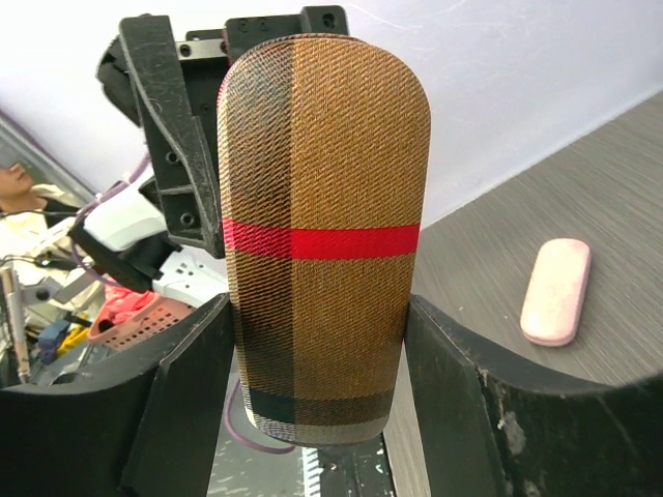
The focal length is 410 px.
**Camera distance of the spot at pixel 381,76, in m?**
0.107 meters

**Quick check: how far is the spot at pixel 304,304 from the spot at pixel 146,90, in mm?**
120 millimeters

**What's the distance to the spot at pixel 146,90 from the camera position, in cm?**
17.3 centimeters

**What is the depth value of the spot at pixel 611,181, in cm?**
60.7 centimeters

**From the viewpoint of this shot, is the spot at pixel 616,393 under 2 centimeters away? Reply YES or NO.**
NO

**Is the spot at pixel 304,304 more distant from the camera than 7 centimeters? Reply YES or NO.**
YES

